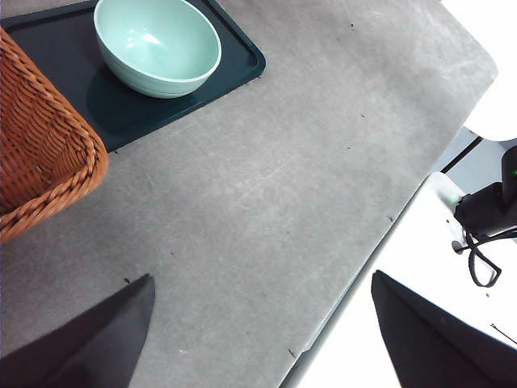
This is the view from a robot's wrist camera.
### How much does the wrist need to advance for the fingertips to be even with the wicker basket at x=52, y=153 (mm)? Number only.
179

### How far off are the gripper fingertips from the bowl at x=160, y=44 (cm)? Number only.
37.4

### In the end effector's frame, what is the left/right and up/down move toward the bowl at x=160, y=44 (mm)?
119 to the left / 84 up

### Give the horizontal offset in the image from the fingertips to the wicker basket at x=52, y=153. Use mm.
168 to the left

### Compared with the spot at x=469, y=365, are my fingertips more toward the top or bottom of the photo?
top

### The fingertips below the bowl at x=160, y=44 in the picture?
yes

